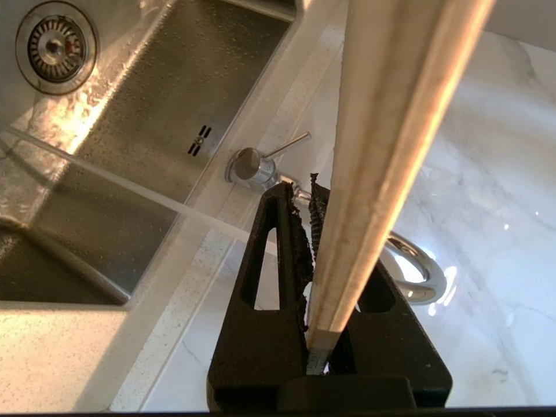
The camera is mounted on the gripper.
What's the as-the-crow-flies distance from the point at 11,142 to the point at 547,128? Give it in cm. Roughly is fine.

Looks like 78 cm.

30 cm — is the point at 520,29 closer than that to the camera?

no

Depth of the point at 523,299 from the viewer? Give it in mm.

About 528 mm.

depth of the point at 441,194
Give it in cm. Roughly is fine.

59 cm.

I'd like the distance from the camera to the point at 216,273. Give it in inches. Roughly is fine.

Approximately 23 in.

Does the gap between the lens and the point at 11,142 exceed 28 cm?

yes

